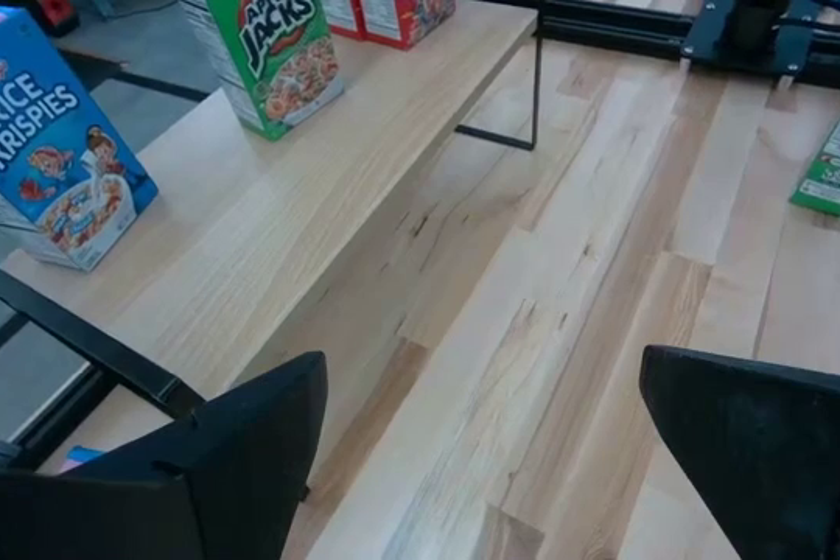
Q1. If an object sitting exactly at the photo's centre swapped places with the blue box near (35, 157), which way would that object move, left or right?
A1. Left

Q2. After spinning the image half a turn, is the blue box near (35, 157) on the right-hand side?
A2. Yes

